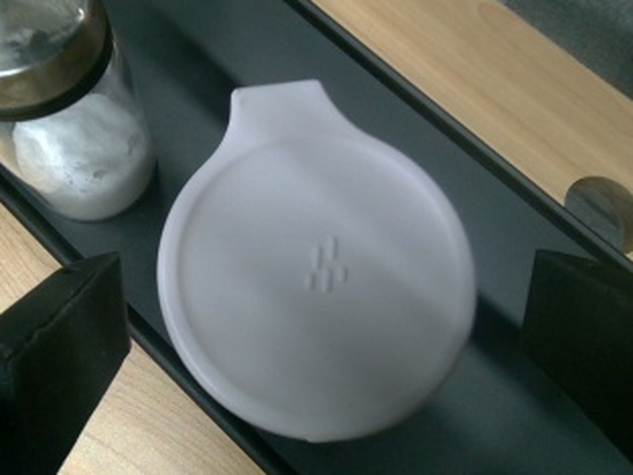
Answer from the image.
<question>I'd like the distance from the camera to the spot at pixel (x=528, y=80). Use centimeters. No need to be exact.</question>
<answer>The depth is 32 centimeters.</answer>
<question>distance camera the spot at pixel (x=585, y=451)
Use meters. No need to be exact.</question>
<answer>Roughly 0.25 meters.</answer>
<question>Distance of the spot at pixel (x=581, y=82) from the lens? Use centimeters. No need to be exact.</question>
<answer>Looks like 33 centimeters.</answer>
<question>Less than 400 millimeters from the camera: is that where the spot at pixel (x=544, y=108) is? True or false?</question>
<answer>true</answer>
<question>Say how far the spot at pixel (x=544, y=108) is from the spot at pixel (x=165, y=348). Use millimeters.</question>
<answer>About 291 millimeters, straight-line.</answer>
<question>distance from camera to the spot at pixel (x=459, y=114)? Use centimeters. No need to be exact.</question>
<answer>30 centimeters.</answer>
